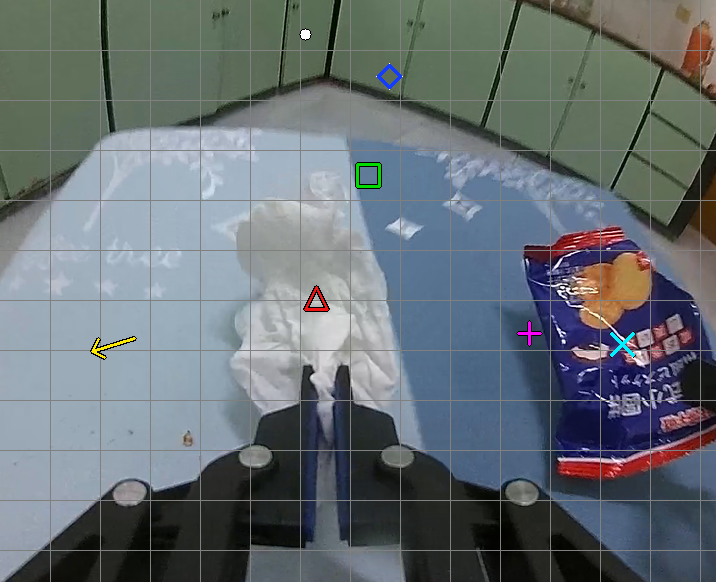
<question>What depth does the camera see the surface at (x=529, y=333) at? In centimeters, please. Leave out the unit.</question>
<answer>21.3</answer>
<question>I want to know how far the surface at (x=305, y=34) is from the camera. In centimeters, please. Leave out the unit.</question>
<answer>173.8</answer>
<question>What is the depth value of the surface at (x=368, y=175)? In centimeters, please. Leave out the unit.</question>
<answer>29.9</answer>
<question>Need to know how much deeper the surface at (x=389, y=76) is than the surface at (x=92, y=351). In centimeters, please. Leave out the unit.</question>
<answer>179.3</answer>
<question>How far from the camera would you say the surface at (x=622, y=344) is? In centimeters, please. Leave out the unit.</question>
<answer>16.5</answer>
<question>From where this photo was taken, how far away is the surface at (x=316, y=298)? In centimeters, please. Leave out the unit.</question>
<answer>14.8</answer>
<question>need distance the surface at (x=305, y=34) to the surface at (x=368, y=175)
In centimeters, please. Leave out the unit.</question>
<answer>190.3</answer>
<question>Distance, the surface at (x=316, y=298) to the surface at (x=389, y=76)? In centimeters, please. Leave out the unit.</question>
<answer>214.5</answer>
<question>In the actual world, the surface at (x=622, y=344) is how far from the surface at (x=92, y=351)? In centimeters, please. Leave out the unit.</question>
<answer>25.0</answer>
